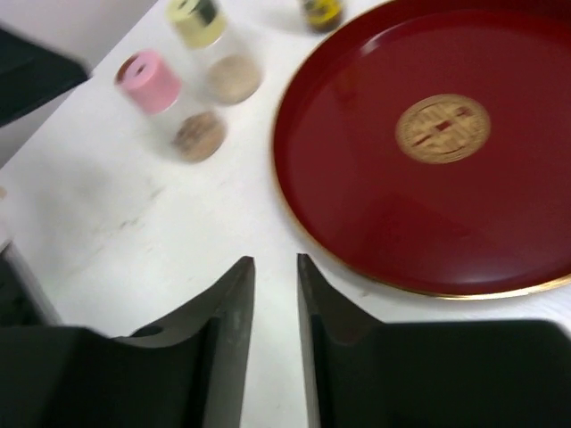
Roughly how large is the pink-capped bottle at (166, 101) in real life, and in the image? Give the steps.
Actual size ≈ 11.6 cm
Edges: (127, 60), (214, 151)
Size in pixels = √((214 − 127)² + (151 − 60)²) = 126 px
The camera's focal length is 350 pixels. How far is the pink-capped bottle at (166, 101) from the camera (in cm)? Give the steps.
Depth = focal length × actual size ÷ size in pixels = 350 × 11.6 ÷ 126 = 32.2 cm
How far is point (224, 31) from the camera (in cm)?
33.8
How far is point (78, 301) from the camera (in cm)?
36.2
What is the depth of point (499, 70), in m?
0.303
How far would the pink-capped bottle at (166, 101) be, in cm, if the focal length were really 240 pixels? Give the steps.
Depth = focal length × actual size ÷ size in pixels = 240 × 11.6 ÷ 126 = 22.1 cm
